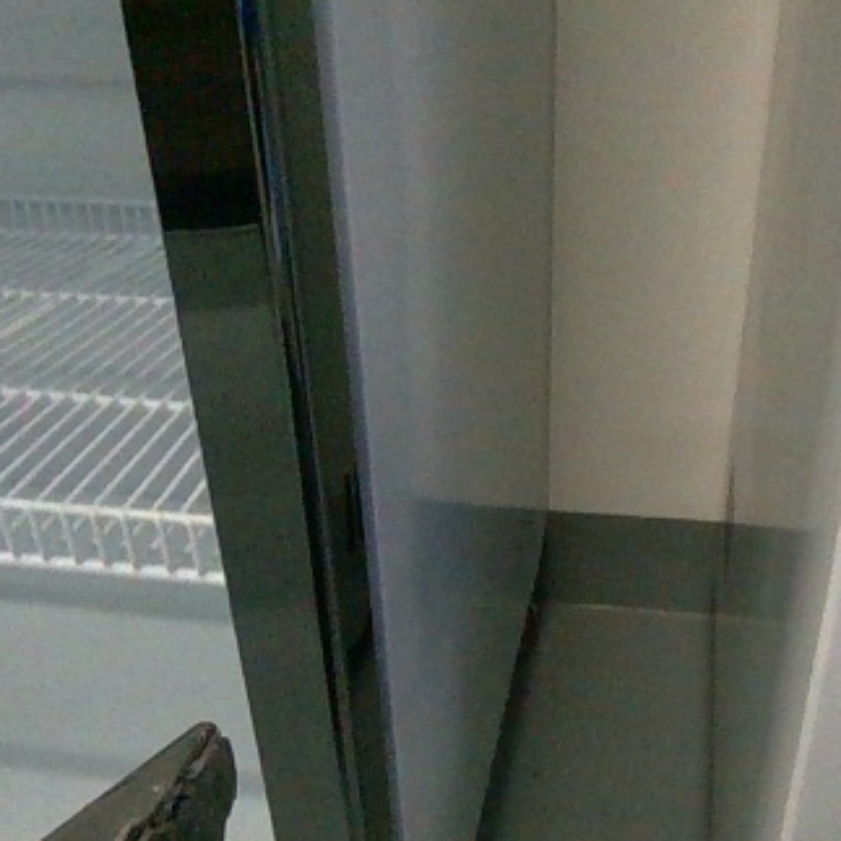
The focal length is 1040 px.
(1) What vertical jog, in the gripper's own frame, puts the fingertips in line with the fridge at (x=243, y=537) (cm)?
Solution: down 8.8 centimetres
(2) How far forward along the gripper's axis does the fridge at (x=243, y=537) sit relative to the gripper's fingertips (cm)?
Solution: about 20.4 centimetres
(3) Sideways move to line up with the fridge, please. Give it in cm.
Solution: left 10.4 centimetres
